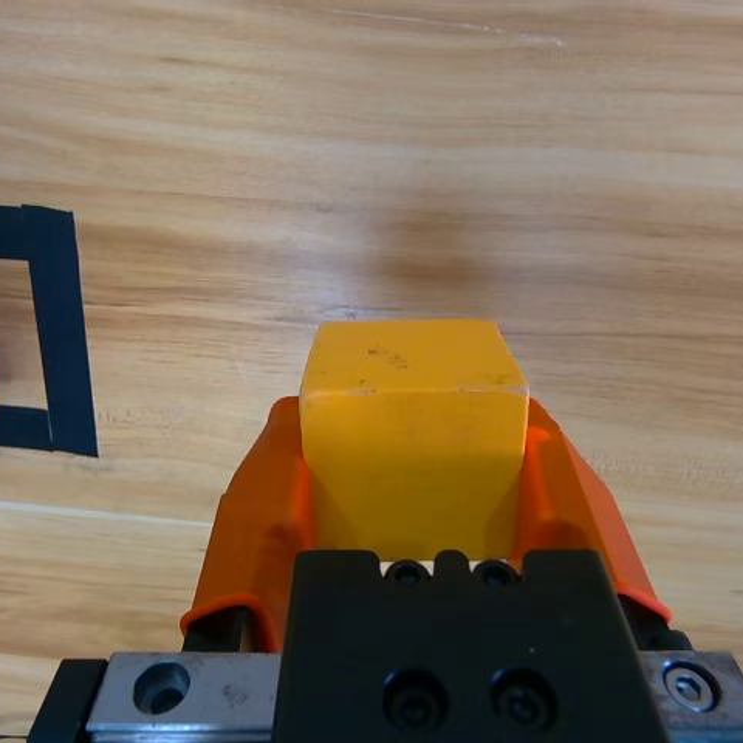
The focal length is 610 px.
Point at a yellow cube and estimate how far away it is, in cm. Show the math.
Position in the image: (410, 403)
Opposite edges: (302, 440), (523, 440)
Size in the image = 523 - 302 = 221 px
True size: about 4.3 cm
Distance from the camera = focal length * true size / size in the image = 610 * 4.3 / 221 = 11.9 cm
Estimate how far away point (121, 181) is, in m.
0.22
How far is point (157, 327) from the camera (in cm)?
23.6
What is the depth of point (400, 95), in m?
0.20
